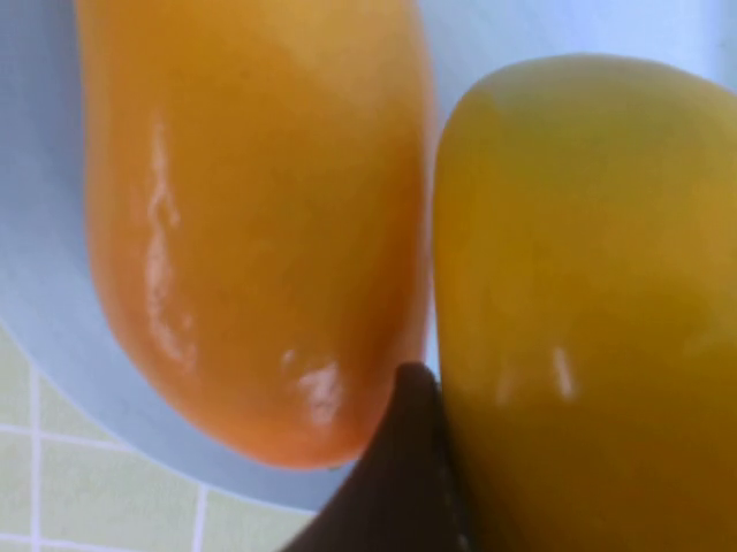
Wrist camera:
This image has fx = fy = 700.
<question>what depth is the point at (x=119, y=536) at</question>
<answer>22.3cm</answer>
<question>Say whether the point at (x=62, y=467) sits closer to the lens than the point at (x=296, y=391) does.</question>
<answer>Nope</answer>
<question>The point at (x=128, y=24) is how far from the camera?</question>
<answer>10.6cm</answer>
